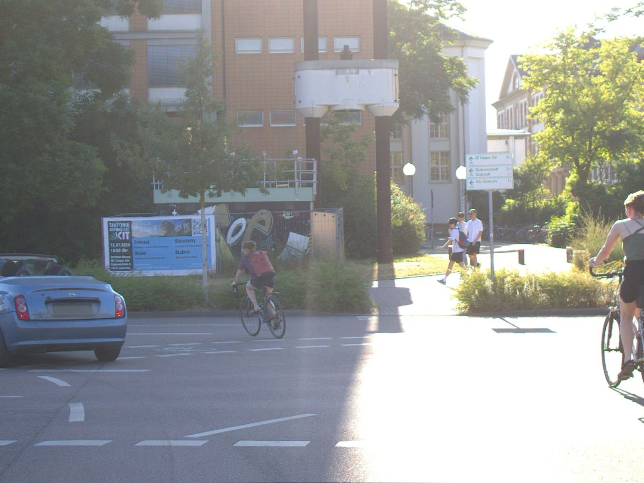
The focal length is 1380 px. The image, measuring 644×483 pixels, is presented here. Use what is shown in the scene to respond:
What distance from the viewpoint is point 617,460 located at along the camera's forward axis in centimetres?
867

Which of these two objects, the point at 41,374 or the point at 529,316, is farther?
the point at 529,316

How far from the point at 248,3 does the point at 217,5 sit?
5.03ft

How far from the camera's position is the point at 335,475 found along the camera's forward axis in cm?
820

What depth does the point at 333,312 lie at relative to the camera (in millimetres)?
29441

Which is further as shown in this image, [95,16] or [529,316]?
[95,16]

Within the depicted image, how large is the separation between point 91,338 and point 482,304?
14433 millimetres

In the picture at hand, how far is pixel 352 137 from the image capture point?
184 feet

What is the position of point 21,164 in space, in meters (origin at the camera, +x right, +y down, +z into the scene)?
(-9.19, -2.34, 42.06)

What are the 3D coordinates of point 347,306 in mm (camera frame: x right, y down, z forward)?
(561, 1399, 29709)

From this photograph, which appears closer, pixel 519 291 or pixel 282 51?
pixel 519 291

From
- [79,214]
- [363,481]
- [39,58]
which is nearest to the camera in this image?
[363,481]

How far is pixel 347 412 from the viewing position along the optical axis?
11411 mm

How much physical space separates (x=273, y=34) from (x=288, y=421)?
58901 mm

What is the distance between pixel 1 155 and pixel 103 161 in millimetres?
3273

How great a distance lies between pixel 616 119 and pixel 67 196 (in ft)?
103

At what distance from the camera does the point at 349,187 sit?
53.0 meters

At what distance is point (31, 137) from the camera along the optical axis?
41.6 meters

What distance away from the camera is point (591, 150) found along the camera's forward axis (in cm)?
6591

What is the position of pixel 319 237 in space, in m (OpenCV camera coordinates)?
(-0.06, -0.11, 41.11)

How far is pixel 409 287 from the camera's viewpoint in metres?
35.3

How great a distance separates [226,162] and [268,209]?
36.1 feet

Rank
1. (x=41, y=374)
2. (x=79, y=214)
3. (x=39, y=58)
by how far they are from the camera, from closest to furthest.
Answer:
(x=41, y=374) < (x=39, y=58) < (x=79, y=214)
